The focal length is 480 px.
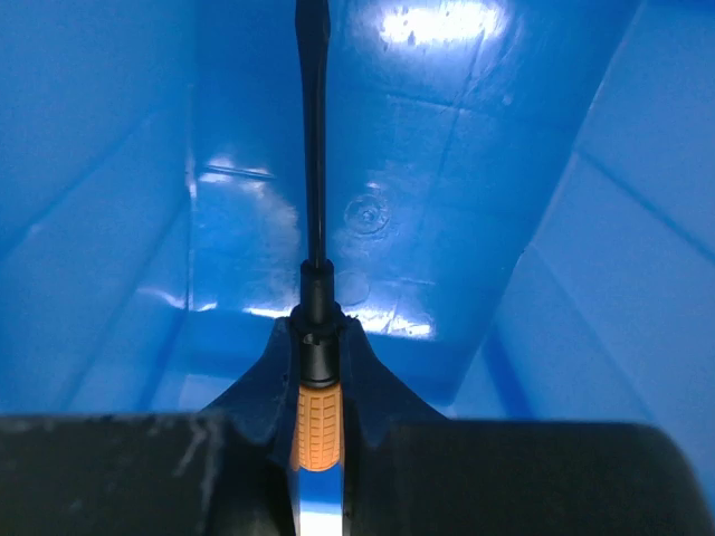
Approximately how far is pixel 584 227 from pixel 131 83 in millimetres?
137

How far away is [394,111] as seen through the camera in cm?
15.6

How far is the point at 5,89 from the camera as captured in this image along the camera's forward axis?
2.76 inches

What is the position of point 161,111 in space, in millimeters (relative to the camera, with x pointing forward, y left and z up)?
(131, 55, 44)

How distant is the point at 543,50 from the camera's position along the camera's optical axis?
0.150 m

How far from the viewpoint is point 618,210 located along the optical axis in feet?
0.468

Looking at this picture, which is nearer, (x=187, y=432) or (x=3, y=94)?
(x=187, y=432)

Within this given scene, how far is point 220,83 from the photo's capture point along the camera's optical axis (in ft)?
0.488

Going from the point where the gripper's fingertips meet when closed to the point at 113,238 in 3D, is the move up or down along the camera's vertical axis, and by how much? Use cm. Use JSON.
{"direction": "up", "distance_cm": 2.7}

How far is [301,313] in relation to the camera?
0.140 m

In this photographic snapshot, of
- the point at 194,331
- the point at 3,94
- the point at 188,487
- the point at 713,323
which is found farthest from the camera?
the point at 194,331

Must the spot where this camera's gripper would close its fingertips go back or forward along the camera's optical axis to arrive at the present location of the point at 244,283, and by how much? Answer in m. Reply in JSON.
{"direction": "forward", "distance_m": 0.039}

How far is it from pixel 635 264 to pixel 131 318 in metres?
0.141

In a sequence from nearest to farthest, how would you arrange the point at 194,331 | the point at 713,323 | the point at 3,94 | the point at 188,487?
the point at 188,487
the point at 3,94
the point at 713,323
the point at 194,331

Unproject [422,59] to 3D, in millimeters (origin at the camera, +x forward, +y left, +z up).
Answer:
(148, -20, 63)

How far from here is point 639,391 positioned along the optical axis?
0.127m

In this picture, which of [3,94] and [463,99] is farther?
[463,99]

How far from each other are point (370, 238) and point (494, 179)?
0.158 ft

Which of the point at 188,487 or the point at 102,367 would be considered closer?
the point at 188,487

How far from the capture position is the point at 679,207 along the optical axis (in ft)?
0.401

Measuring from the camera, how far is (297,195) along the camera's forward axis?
6.74 inches

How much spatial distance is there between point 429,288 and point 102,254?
0.402 feet

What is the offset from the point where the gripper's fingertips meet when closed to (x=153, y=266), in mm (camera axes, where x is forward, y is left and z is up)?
(-2, 53, 20)

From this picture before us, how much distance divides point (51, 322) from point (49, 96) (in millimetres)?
44

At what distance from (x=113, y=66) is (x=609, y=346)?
0.145m

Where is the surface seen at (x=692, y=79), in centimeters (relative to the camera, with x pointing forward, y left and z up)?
(12.4, -8.3, 4.7)

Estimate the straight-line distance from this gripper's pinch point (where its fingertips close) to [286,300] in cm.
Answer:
4.9
